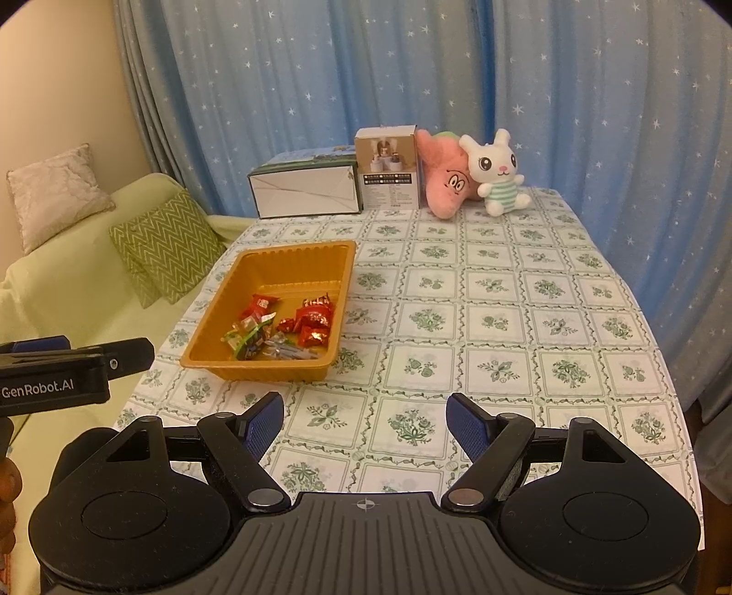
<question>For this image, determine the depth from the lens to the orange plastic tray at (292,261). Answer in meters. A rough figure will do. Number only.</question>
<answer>0.59</answer>
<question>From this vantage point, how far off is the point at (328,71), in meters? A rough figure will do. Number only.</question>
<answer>0.88</answer>
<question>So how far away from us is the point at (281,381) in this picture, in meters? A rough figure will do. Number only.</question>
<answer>0.45</answer>
